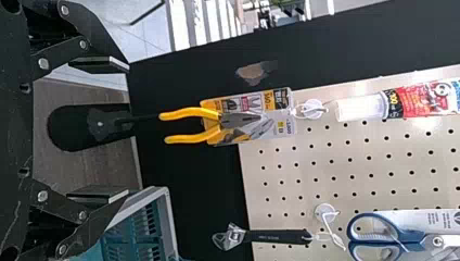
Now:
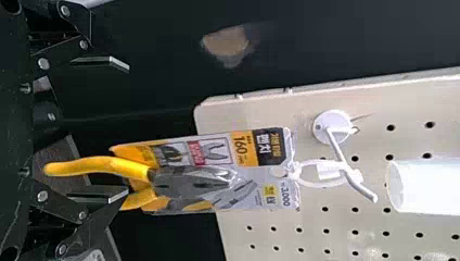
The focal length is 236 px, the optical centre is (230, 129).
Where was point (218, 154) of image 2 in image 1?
[256, 104]
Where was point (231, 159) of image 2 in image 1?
[262, 106]
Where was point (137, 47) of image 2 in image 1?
[195, 75]
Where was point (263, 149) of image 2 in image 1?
[277, 100]
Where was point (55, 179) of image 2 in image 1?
[122, 163]
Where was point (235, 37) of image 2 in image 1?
[256, 68]
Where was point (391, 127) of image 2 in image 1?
hidden
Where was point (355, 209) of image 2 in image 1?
[332, 161]
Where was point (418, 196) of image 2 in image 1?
[346, 110]
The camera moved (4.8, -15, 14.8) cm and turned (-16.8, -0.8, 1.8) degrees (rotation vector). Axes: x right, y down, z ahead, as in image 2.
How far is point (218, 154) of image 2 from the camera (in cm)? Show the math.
Match in image 1: (256, 104)
Lens distortion: small
Corrected for the turn = (256, 104) rotated by (16.8, 0.8, -1.8) degrees = (260, 29)
Shift in y = 29 − 154 = -125 px
Pixels from centre = 29 − 129 = -100 px
Depth = (focal length × move down − pixels from centre × move ahead) / shift = (236 × (-15) − (-100) × 14.8) / (-125) = (-3540 − (-1480)) / (-125) = -2060 / (-125) = 16.5 cm
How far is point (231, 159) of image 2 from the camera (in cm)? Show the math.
Match in image 1: (262, 106)
Lens distortion: small
Corrected for the turn = (262, 106) rotated by (16.8, 0.8, -1.8) degrees = (266, 31)
Shift in y = 31 − 159 = -128 px
Pixels from centre = 31 − 129 = -98 px
Depth = (focal length × move down − pixels from centre × move ahead) / shift = (236 × (-15) − (-98) × 14.8) / (-128) = (-3540 − (-1450.4)) / (-128) = -2089.6 / (-128) = 16.3 cm
